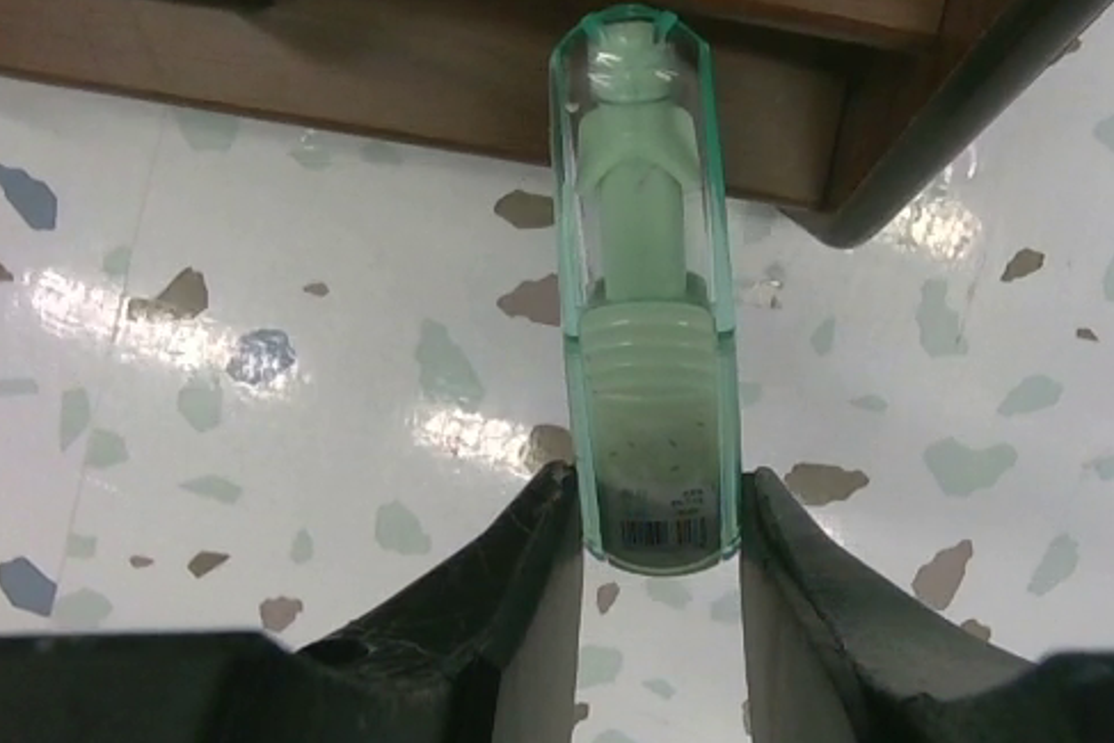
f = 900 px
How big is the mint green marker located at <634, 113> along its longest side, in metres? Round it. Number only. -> 0.08
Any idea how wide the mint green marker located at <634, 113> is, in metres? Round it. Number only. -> 0.02
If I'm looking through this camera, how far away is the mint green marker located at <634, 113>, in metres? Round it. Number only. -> 0.11
